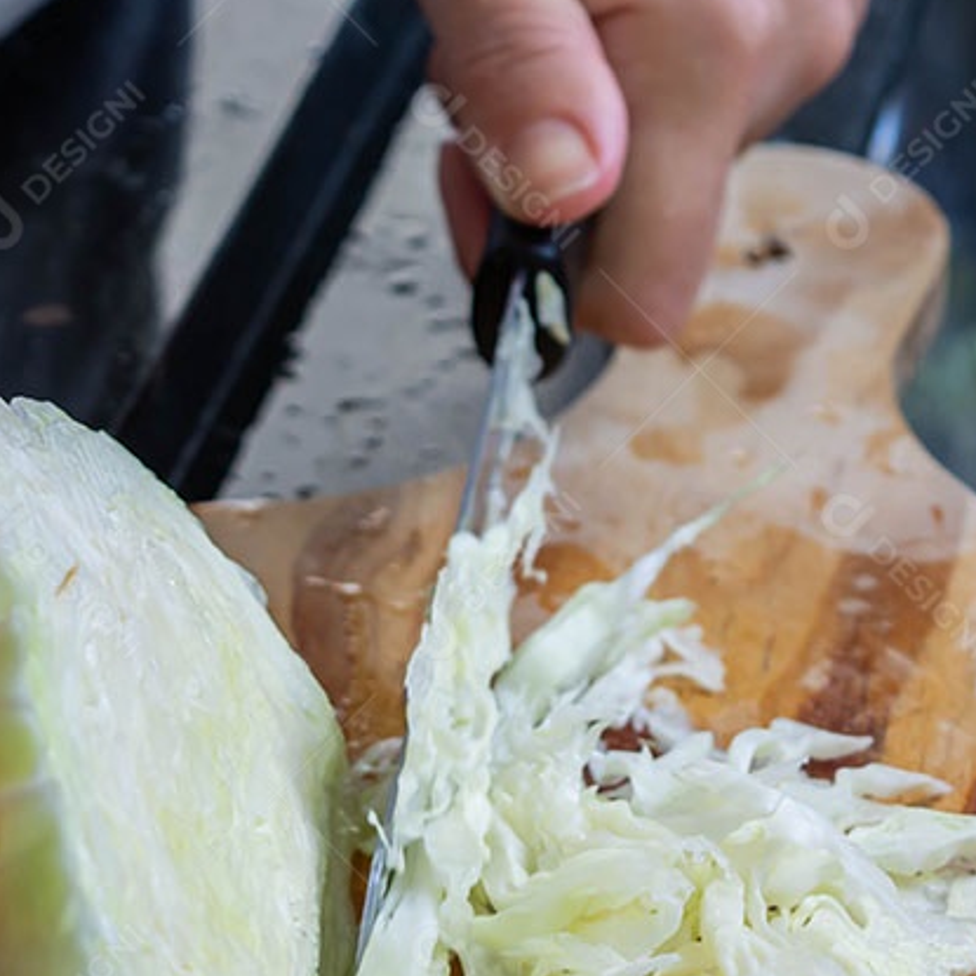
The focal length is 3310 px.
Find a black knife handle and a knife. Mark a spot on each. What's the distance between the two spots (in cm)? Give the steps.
Black knife handle: pixel (518, 266), depth ≈ 52.4 cm
Knife: pixel (504, 422), depth ≈ 52.8 cm
Gap in the image plane ≈ 2.4 cm
Depth gap = 52.8 − 52.4 = 0.4 cm
Distance = √(gap in the image plane² + depth gap²) = √(2.4² + 0.4²) = 2.4 cm
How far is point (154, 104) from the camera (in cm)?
63.8
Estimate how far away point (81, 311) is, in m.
0.57
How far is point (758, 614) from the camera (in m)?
0.51
